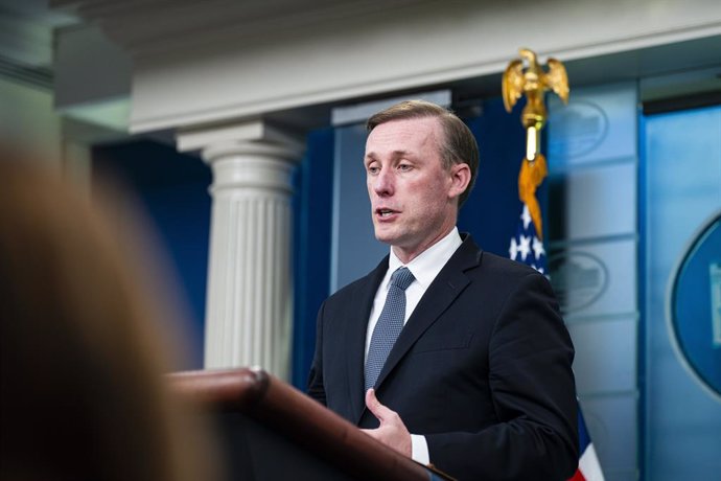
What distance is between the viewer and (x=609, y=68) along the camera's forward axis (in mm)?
5988

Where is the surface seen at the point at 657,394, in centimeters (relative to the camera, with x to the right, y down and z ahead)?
(145, 75, 609)

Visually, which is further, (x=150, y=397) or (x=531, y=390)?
(x=531, y=390)

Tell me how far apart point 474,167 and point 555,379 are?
65 centimetres

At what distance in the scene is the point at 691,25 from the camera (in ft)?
18.1

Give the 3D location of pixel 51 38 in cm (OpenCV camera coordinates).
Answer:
(-205, -134, 831)

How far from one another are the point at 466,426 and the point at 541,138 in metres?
3.95

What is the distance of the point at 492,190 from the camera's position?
6074 mm

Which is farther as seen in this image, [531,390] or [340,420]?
[531,390]

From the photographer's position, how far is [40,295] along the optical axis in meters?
0.58

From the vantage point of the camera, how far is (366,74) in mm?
6480

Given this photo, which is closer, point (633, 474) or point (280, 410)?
point (280, 410)

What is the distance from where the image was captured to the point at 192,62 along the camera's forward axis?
7.09 meters

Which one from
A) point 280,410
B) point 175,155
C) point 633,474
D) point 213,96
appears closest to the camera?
point 280,410

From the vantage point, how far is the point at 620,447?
19.2ft

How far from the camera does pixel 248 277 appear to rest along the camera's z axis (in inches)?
272

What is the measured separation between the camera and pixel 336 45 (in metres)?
6.59

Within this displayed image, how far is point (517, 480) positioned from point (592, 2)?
3961 mm

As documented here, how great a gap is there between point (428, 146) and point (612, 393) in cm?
352

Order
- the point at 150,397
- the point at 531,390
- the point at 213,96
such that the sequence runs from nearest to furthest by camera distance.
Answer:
1. the point at 150,397
2. the point at 531,390
3. the point at 213,96

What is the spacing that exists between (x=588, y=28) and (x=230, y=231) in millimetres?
2334

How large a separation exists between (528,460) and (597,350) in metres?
3.91

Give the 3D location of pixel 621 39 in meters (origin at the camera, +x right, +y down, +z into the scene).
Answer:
(1.19, -0.92, 5.70)
